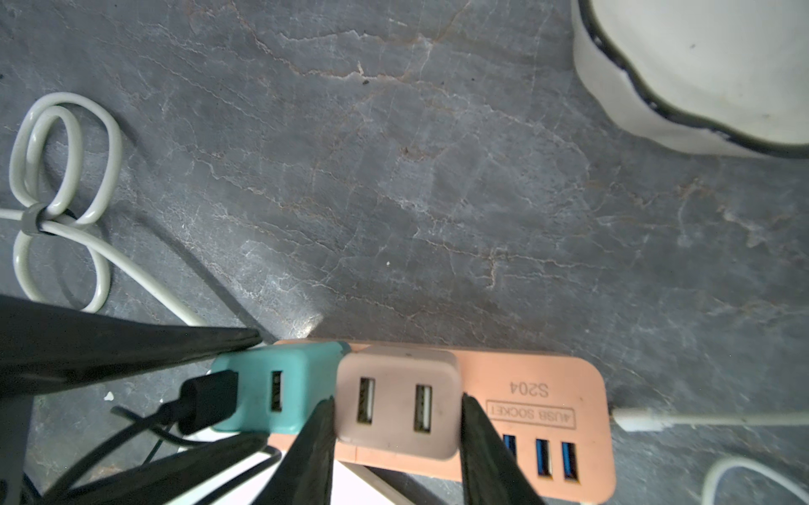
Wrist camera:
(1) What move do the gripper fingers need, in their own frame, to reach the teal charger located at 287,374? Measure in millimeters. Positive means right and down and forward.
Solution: [-38, -10, 6]
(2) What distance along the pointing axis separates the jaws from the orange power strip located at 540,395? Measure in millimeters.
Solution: 15
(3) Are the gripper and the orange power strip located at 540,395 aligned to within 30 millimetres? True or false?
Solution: False
